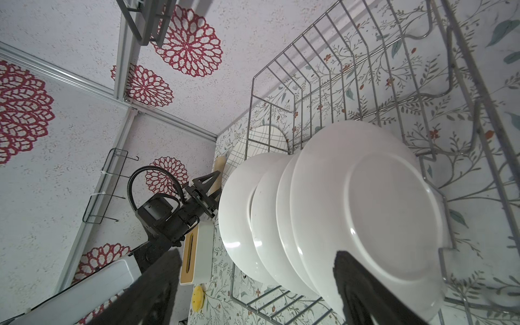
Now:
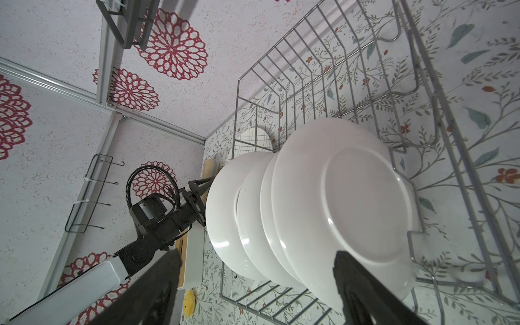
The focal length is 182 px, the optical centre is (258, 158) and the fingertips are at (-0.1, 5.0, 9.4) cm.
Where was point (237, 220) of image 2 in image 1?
[250, 222]
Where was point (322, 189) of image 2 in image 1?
[346, 196]
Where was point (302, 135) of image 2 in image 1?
[323, 138]
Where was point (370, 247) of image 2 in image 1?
[395, 262]
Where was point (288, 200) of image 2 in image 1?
[308, 206]
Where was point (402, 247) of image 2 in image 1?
[431, 265]
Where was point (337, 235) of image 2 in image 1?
[359, 246]
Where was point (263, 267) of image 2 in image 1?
[275, 272]
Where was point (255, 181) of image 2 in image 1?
[270, 184]
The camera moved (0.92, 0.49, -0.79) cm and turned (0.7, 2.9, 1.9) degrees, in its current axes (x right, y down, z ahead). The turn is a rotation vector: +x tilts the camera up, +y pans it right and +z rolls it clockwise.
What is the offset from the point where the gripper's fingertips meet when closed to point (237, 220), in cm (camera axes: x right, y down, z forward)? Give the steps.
In image 1: (250, 222)
Lens distortion: small
Corrected for the turn = (250, 222) rotated by (-0.7, -2.9, -1.9) degrees = (243, 225)
Shift in x = 243 - 237 = 6 px, too small to triangulate
Depth by eye ≈ 24.0 cm
Right of the camera ≈ -2.7 cm
Down from the camera ≈ 7.7 cm
Offset = (right, down, depth) - fingertips = (-2.7, 7.7, 24.0) - (-0.1, 5.0, 9.4) = (-2.6, 2.7, 14.6) cm
Is that point where the fingertips would close? no
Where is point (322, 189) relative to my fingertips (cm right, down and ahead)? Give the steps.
In image 1: (346, 196)
Lens distortion: small
Corrected for the turn = (346, 196) rotated by (-0.7, -2.9, -1.9) degrees = (336, 195)
Shift in x = 336 - 322 = 14 px
Pixels from centre = 336 - 258 = 78 px
Depth = (focal length × move right - pixels from centre × move ahead) / shift = (182 × 0.92 - 78 × (-0.79)) / 14 = (167.44 - (-61.62)) / 14 = 229.06 / 14 = 16.4 cm
Right of the camera ≈ 5.8 cm
Down from the camera ≈ 2.6 cm
Offset = (right, down, depth) - fingertips = (5.8, 2.6, 16.4) - (-0.1, 5.0, 9.4) = (5.9, -2.4, 7.0) cm
Is that point where the fingertips would close? no
